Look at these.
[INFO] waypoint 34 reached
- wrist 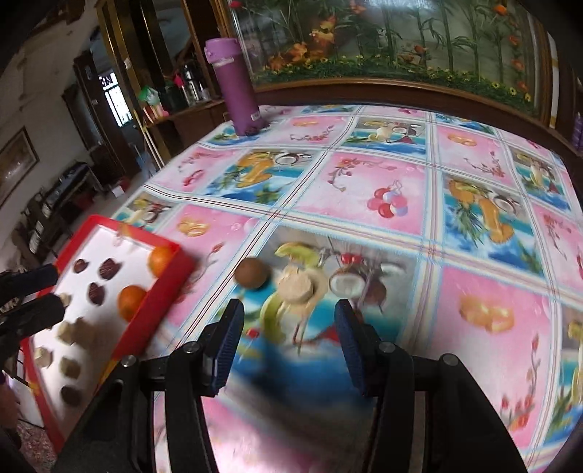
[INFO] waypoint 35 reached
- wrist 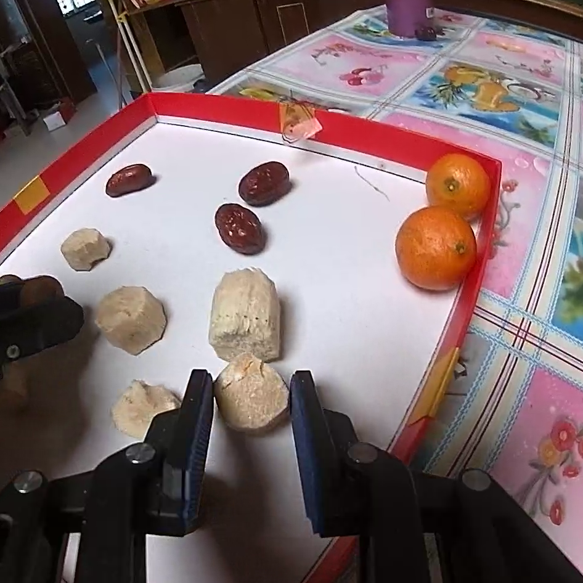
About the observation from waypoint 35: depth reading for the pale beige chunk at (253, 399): 0.11 m
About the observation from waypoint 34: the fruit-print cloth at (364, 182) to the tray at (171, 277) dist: 0.21 m
